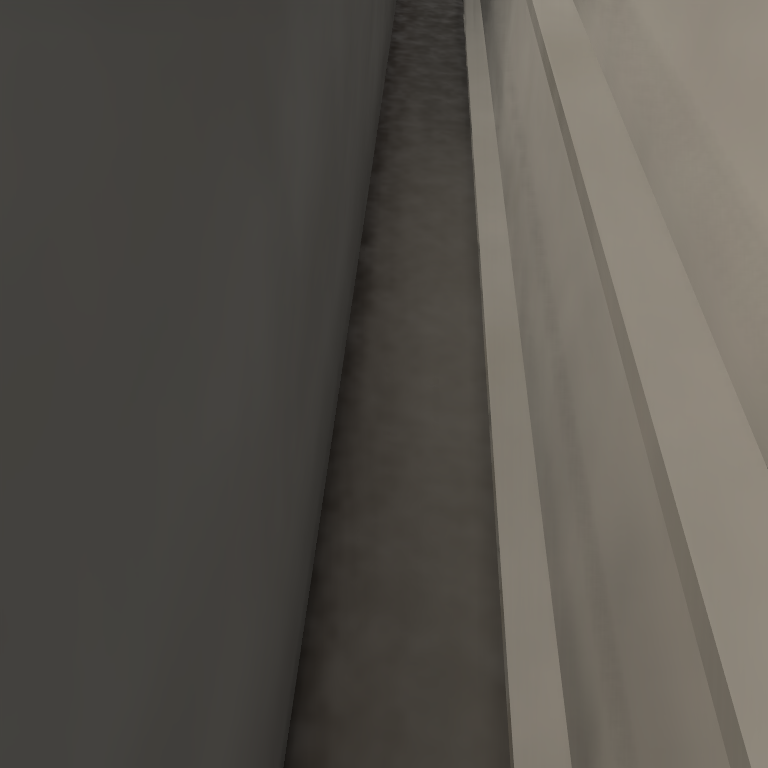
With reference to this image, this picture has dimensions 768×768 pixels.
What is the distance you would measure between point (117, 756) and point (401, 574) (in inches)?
30.79

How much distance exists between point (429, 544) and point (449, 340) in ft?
1.508

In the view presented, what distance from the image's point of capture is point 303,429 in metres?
0.746

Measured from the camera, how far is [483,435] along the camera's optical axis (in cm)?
120.5

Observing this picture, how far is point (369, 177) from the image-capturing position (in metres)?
1.759

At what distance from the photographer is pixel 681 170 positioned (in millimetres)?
492

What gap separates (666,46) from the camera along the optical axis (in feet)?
1.775

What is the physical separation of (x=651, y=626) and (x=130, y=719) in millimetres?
351

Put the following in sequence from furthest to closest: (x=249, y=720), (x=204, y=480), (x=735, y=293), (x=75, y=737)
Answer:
(x=249, y=720)
(x=735, y=293)
(x=204, y=480)
(x=75, y=737)

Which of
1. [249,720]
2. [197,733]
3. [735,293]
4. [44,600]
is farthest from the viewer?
[249,720]

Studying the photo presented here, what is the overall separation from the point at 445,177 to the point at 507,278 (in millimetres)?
1003

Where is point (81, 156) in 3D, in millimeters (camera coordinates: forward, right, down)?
(183, -76, -58)

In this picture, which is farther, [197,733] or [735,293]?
[735,293]

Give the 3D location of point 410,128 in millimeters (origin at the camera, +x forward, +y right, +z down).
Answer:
(2024, 74, -715)

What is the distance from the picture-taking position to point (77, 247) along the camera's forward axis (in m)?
0.185

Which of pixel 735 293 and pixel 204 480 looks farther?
pixel 735 293

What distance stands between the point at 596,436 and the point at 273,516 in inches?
11.36

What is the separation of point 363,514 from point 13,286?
3.112 feet

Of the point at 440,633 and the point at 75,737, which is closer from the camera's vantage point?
the point at 75,737

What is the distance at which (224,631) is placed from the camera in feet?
1.367

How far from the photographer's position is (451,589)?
99.6cm

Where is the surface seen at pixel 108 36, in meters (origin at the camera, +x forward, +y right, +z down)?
(0.193, -0.074, -0.093)

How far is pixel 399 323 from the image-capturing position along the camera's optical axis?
4.607 ft
